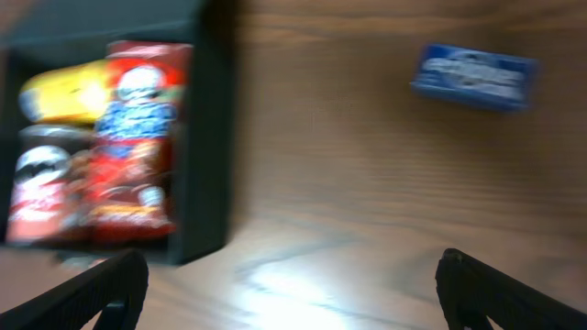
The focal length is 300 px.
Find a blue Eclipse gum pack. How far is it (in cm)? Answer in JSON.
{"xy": [481, 79], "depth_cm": 22.2}
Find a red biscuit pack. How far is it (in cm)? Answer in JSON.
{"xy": [127, 192], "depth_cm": 20.9}
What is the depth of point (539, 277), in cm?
22.2
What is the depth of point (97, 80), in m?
0.264
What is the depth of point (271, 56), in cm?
28.9
